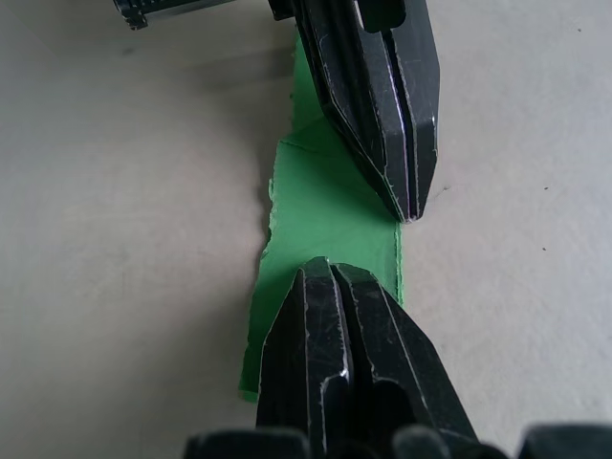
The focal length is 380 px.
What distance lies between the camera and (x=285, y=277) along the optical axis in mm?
106

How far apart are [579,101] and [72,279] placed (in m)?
0.18

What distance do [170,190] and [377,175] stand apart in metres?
0.06

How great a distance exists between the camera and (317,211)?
0.373 feet

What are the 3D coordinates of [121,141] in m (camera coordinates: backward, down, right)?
(-0.120, -0.028, -0.060)

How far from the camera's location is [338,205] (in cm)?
11.5

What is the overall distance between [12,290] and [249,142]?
0.260 feet

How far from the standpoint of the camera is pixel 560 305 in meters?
0.11

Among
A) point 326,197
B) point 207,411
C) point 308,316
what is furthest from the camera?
point 326,197

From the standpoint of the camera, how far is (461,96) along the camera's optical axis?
13.4 centimetres

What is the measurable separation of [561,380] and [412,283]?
4.6 centimetres

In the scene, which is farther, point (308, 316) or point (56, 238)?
point (56, 238)

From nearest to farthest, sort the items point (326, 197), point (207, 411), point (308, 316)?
point (308, 316) → point (207, 411) → point (326, 197)

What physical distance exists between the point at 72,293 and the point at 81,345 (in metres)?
0.01

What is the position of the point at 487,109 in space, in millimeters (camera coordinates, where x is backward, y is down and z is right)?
(-133, -42, 64)

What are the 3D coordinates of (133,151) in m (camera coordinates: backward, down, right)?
(-0.119, -0.024, -0.055)

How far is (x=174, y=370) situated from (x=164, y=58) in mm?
105

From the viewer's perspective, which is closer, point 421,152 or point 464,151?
point 421,152

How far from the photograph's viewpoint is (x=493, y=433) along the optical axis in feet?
0.31

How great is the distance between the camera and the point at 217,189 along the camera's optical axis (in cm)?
11.5

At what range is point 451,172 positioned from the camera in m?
0.12

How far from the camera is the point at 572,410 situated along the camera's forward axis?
0.317 feet

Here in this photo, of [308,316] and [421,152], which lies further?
[421,152]
